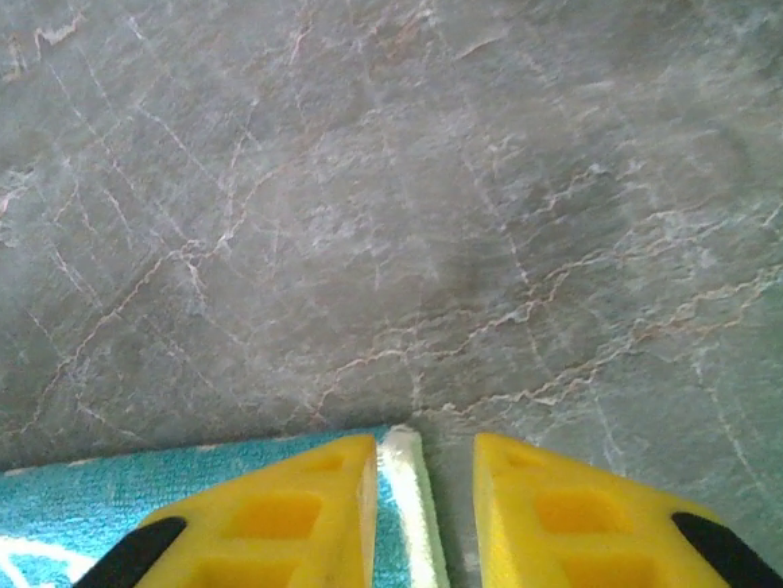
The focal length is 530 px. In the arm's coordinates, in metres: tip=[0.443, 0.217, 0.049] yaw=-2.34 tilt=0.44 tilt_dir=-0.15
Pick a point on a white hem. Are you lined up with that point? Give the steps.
White hem: pixel (407, 460)
Where the gripper would land: (457, 403)
Offset right in the picture ≈ -0.011 m
Offset up in the picture ≈ -0.013 m
Picture right, in the arm's axes = (cos(yaw), sin(yaw)) = (cos(-2.34), sin(-2.34)) = (-0.696, -0.718)
Picture up, in the arm's axes = (-sin(yaw), cos(yaw)) = (0.718, -0.696)
Move = offset right × picture right + offset up × picture up = -0.011 × (-0.696, -0.718) + (-0.013) × (0.718, -0.696) = (-0.002, 0.017) m
Goal = tip + move = (0.443, 0.217) + (-0.002, 0.017) = (0.441, 0.234) m
Length of the move = √((-0.002)² + 0.017²) = 0.017 m
Lined up (within 0.02 m)? 0.017 < 0.02, so yes
